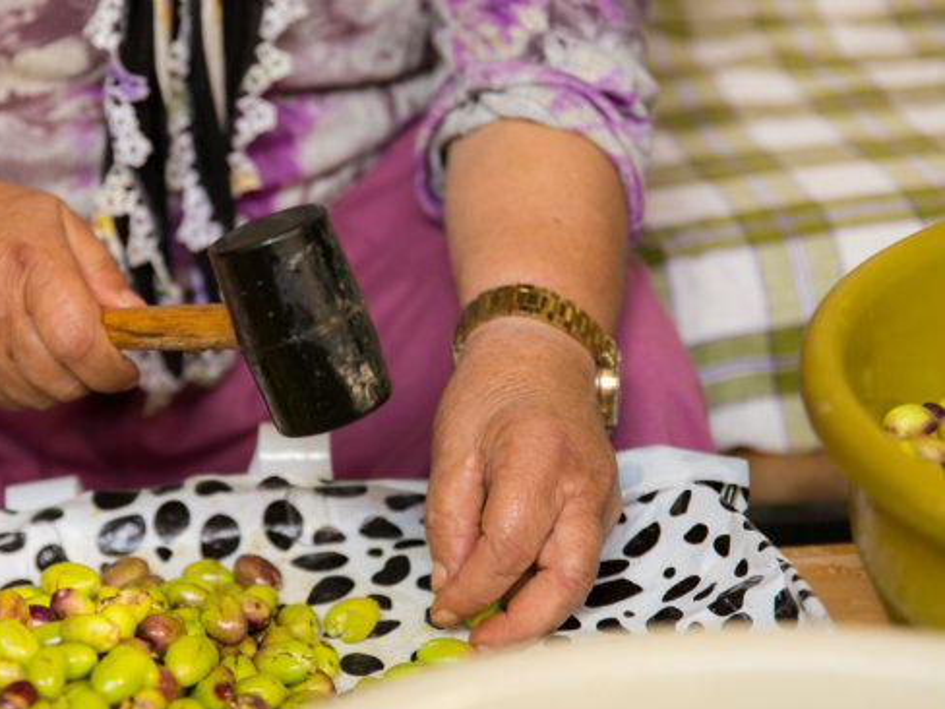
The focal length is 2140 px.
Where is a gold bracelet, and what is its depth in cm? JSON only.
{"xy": [556, 318], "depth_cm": 114.1}
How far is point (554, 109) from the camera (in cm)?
123.5
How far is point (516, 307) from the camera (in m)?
1.149
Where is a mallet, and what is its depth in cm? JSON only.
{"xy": [281, 322], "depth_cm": 100.0}
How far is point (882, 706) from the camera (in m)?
0.802
